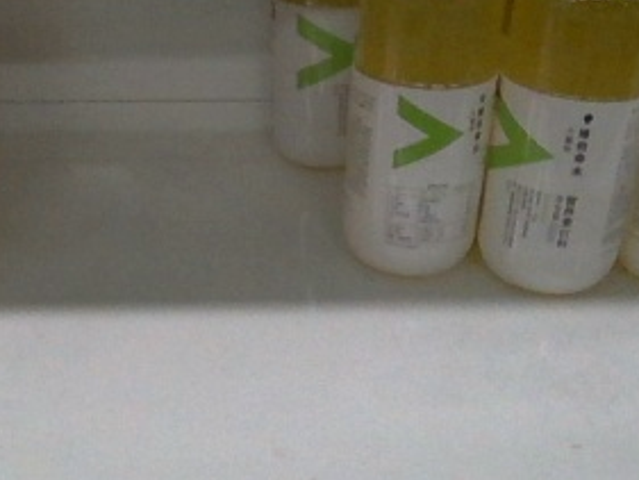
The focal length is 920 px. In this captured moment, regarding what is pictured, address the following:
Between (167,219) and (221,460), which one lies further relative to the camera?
(167,219)

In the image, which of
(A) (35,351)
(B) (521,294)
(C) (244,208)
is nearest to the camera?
(A) (35,351)

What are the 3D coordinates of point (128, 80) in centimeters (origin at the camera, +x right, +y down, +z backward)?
(-12.2, -10.1, -57.5)

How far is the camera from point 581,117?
0.394m

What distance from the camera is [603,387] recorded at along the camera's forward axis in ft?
1.283

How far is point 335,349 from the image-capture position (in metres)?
0.407

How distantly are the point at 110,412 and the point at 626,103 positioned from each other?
0.812 ft

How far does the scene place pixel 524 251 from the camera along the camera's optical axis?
43.3cm

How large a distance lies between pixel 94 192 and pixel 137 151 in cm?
5.7

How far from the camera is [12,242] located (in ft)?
1.551

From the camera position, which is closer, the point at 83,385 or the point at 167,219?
the point at 83,385

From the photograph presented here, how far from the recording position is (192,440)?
0.352 meters

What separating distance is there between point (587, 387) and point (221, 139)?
28.7 centimetres

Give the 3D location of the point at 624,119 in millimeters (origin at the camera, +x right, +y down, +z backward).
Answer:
(126, -50, -397)

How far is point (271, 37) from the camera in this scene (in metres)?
0.566

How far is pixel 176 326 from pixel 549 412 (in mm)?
164

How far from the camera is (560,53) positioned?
1.281 ft

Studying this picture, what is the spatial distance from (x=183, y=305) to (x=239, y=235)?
0.228 ft

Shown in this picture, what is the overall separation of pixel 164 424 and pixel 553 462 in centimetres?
14.9

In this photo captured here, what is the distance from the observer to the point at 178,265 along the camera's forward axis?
0.460m

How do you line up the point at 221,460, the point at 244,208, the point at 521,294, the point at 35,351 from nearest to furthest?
1. the point at 221,460
2. the point at 35,351
3. the point at 521,294
4. the point at 244,208

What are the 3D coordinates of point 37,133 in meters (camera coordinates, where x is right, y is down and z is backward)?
(-0.184, -0.070, -0.583)
